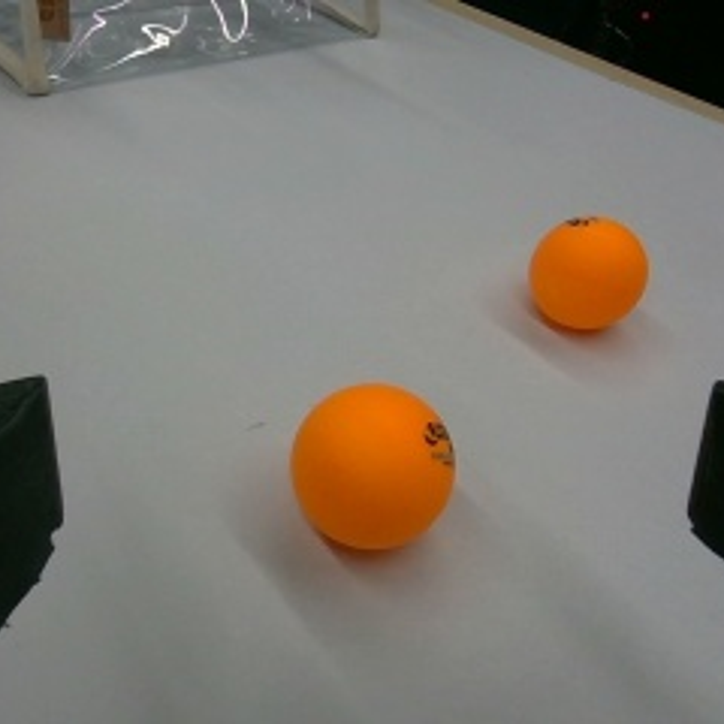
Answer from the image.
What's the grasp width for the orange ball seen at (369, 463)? 3.8 centimeters.
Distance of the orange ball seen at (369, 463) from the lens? 14.6 centimeters.
